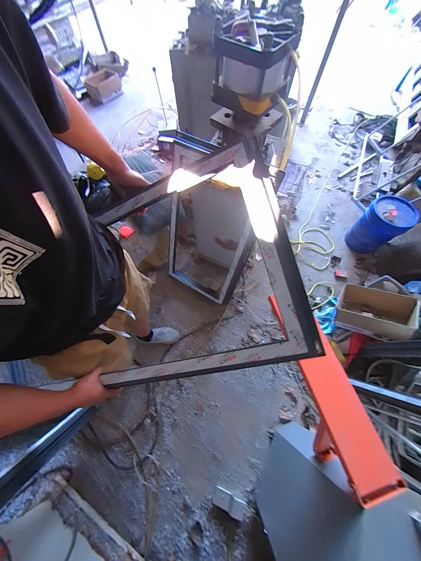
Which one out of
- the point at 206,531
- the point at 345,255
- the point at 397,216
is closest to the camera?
the point at 206,531

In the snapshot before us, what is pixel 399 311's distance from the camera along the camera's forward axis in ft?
4.264

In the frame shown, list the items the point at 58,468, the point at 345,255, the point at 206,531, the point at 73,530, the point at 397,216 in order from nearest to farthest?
1. the point at 73,530
2. the point at 206,531
3. the point at 58,468
4. the point at 397,216
5. the point at 345,255

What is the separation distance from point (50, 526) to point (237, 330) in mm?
1289

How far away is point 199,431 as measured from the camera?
3.971 ft

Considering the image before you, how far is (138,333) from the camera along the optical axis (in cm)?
125.0

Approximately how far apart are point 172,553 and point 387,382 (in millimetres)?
1508

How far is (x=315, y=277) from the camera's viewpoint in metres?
1.647

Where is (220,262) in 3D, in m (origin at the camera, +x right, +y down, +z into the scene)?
(0.074, -0.142, 1.536)

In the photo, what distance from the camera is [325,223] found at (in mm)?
1889

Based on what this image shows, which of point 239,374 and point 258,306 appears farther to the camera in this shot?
point 258,306

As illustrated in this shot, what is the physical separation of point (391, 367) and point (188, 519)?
148.3cm

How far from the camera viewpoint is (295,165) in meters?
2.039

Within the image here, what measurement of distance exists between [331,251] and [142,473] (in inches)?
82.08

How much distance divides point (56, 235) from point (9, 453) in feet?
5.821

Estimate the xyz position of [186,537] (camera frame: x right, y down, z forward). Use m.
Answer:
(-0.128, 1.357, 1.042)

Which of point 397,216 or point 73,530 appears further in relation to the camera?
point 397,216

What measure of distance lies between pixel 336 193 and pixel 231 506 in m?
2.587

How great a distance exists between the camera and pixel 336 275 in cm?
162.1

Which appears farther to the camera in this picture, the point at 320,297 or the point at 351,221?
the point at 351,221

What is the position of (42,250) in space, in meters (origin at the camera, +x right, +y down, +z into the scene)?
(-0.222, -0.040, 0.262)

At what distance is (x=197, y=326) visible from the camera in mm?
1478

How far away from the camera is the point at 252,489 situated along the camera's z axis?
43.02 inches
